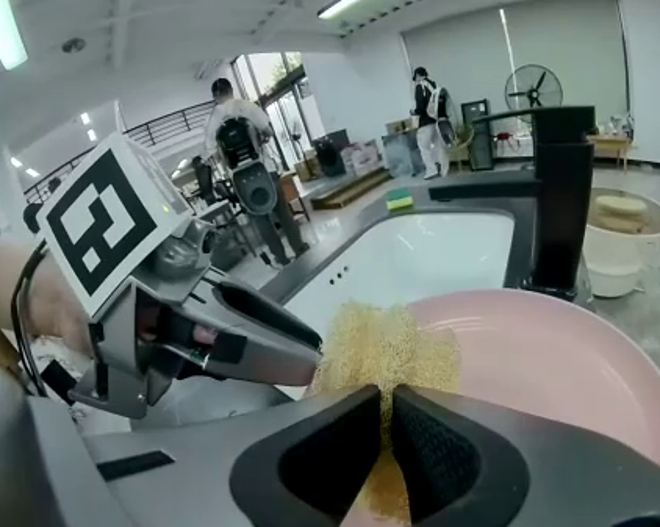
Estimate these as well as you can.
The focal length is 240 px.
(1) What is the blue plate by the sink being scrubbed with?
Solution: The plate is pink, not blue; a yellowish sponge is on it.
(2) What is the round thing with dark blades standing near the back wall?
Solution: A large fan
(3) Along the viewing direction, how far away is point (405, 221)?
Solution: 49 cm
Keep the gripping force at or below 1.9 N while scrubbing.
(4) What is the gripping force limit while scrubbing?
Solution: 1.9 N
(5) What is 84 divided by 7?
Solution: 12
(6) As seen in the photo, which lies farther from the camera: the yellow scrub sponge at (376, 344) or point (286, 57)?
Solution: point (286, 57)
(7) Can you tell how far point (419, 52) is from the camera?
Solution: 284 cm
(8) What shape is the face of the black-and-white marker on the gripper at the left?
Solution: Square
